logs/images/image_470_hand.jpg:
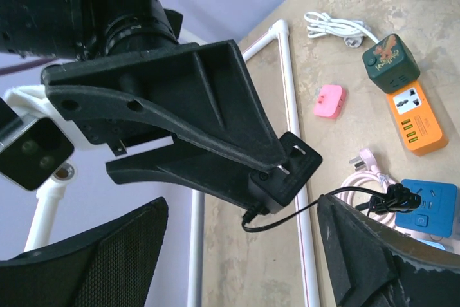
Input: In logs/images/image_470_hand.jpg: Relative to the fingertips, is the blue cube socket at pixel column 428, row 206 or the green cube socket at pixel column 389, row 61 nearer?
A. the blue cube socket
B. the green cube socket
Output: A. the blue cube socket
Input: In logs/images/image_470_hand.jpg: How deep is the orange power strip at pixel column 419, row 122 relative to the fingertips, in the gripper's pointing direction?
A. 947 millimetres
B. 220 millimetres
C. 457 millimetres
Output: B. 220 millimetres
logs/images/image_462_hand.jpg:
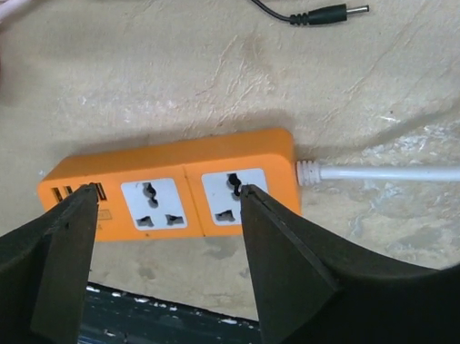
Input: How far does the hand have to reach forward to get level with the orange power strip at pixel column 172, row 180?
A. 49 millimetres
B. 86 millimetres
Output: A. 49 millimetres
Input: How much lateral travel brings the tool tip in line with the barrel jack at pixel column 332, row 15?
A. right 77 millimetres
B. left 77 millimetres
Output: A. right 77 millimetres
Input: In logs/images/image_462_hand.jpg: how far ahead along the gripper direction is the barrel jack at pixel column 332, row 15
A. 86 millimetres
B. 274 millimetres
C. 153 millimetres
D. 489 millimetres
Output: A. 86 millimetres
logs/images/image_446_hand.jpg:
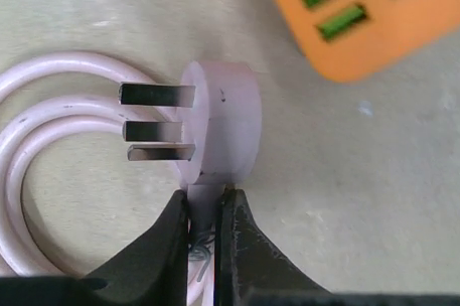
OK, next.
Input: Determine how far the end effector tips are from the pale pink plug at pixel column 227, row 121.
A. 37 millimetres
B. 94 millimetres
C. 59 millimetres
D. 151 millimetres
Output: A. 37 millimetres
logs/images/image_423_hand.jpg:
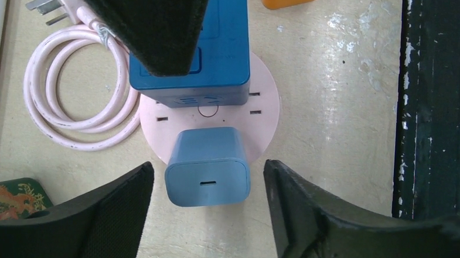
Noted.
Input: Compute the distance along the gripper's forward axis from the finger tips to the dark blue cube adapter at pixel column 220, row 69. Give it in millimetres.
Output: 17 millimetres
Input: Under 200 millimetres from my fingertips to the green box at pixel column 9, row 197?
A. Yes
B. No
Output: A. Yes
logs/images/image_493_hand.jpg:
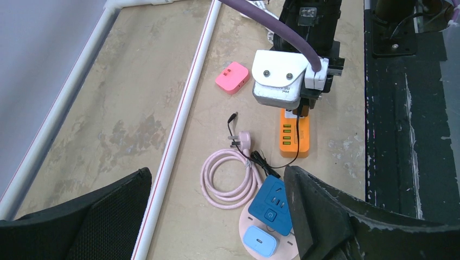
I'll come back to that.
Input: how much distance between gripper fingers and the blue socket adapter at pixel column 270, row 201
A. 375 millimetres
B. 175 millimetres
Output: B. 175 millimetres
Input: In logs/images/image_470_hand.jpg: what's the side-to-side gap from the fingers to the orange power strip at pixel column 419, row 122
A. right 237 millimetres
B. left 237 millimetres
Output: A. right 237 millimetres
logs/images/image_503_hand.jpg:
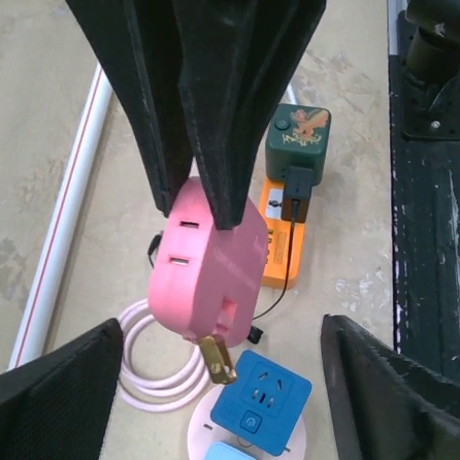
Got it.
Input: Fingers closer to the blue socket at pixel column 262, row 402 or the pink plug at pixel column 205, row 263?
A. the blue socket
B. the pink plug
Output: B. the pink plug
